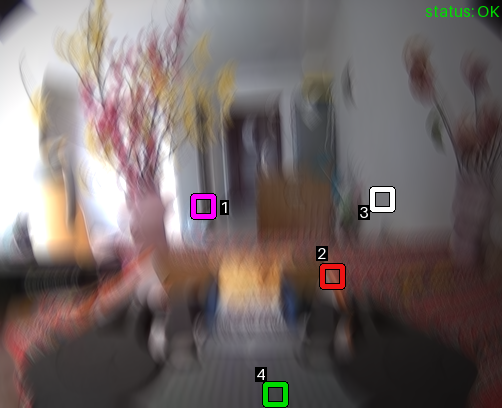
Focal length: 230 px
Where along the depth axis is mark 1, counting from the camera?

3581 mm or so.

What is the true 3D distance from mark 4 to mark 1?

It's about 3635 mm.

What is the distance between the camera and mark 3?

About 1400 mm from the camera.

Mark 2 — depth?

Looks like 319 mm.

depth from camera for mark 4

Maybe 41 mm.

